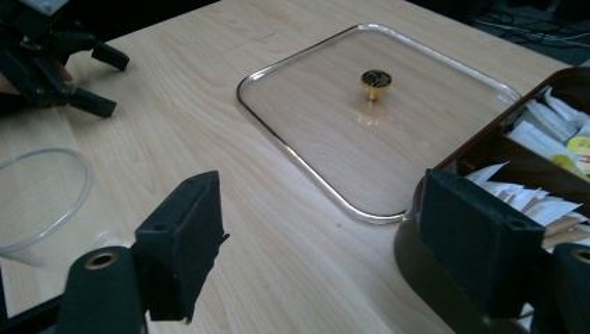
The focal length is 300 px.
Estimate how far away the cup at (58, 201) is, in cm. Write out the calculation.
Physical span ≈ 7.6 cm
Opposite edges: (58, 148), (58, 272)
Span in the image = 272 − 148 = 124 px
Depth = focal length × physical span / span in the image = 300 × 7.6 / 124 = 18.4 cm
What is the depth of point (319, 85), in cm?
36.4
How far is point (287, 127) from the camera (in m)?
0.32
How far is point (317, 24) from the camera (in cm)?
45.8
